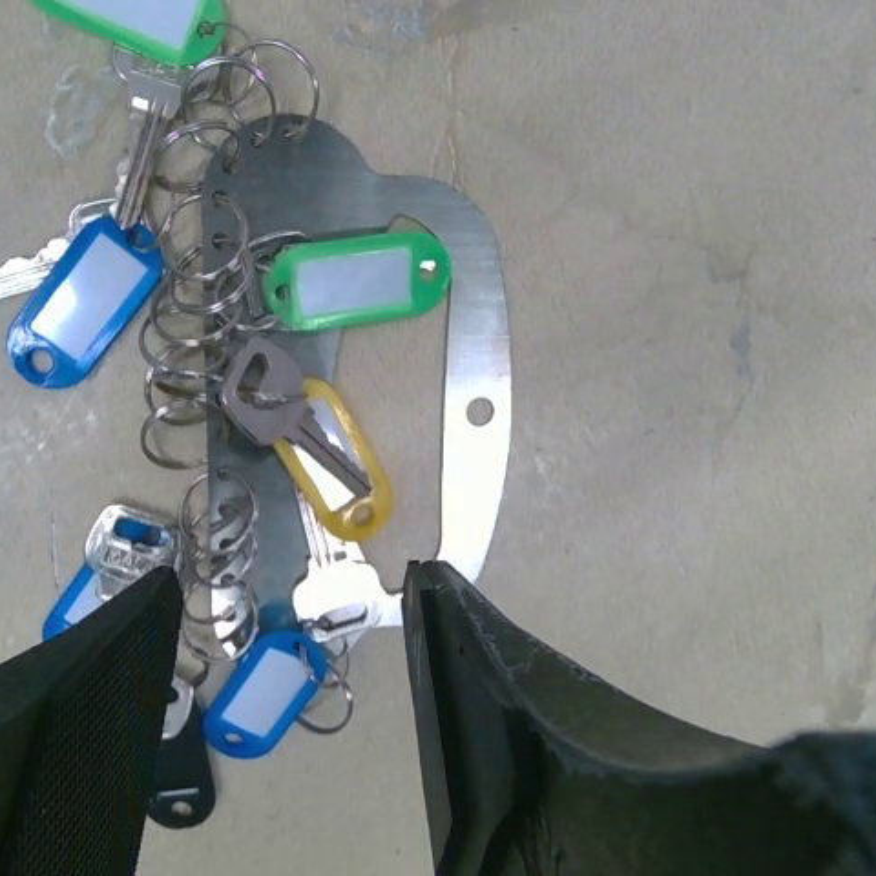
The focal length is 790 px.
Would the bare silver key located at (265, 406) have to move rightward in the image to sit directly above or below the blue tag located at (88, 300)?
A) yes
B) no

B) no

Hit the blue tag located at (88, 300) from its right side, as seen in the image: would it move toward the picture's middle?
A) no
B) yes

A) no

